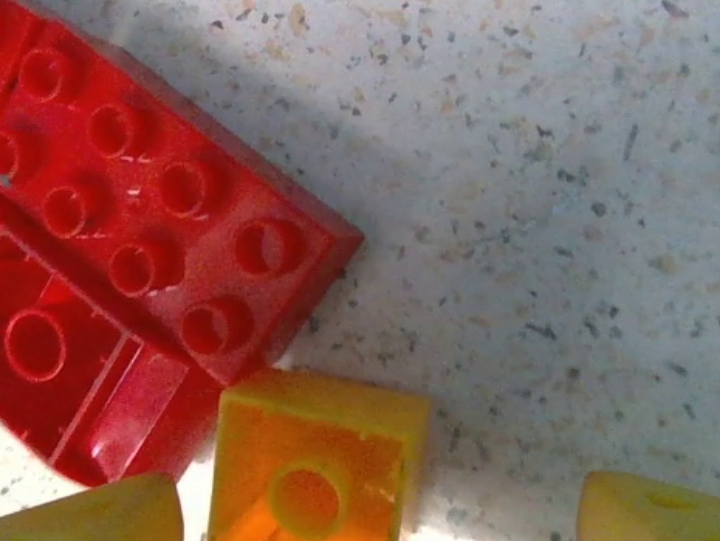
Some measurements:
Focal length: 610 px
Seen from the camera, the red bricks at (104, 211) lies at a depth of 10 cm.
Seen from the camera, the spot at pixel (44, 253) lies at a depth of 10 cm.
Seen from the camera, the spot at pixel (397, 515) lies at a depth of 9 cm.
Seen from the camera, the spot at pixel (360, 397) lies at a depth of 10 cm.
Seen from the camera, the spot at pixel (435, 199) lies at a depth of 11 cm.
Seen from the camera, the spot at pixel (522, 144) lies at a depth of 10 cm.
